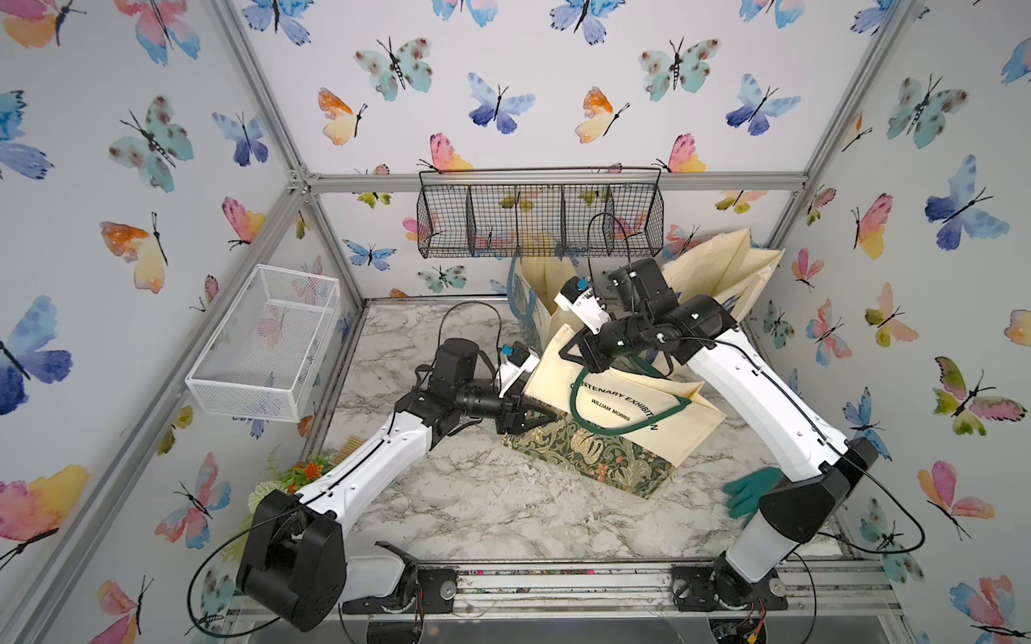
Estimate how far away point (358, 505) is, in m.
0.464
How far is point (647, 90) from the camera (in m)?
0.833
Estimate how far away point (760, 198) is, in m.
1.016
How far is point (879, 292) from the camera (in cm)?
77.3
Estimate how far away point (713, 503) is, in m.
0.860
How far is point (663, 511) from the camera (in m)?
0.852
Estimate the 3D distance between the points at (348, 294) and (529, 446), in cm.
78.9
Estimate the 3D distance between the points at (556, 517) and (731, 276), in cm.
74.8
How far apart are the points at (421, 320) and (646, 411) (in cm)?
72.6
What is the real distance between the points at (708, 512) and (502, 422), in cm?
51.2
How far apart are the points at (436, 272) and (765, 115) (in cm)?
90.1
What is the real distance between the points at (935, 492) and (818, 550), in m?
0.235
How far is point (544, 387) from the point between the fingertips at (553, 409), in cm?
4.3
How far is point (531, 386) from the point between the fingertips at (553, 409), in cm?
5.8
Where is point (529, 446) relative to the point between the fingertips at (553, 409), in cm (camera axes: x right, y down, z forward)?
-4.3, 6.8, 1.1
